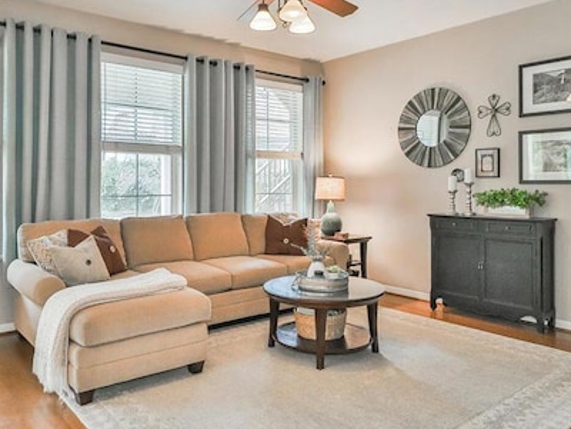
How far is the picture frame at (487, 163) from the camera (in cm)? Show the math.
Opposite edges: (487, 147), (487, 178)
Physical span ≈ 30.1 cm
Span in pixels = 178 - 147 = 31 px
Focal length ≈ 490 px
Distance = focal length × physical span / span in pixels = 490 × 30.1 / 31 = 475.8 cm
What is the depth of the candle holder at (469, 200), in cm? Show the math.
Opposite edges: (469, 182), (470, 216)
Physical span ≈ 33.5 cm
Span in pixels = √((470 - 469)² + (216 - 182)²) = 34 px
Distance = focal length × physical span / span in pixels = 490 × 33.5 / 34 = 482.8 cm
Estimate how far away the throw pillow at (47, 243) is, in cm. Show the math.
Opposite edges: (54, 232), (54, 274)
Physical span ≈ 29.2 cm
Span in pixels = 274 - 232 = 42 px
Distance = focal length × physical span / span in pixels = 490 × 29.2 / 42 = 340.7 cm
